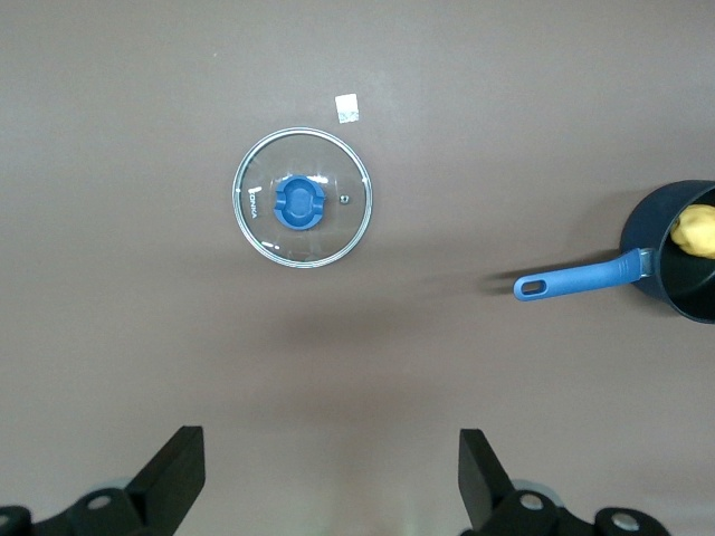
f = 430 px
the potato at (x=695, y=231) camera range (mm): 513
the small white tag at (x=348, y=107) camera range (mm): 511
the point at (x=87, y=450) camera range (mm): 618
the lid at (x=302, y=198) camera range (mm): 497
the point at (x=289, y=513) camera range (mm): 655
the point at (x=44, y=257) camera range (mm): 545
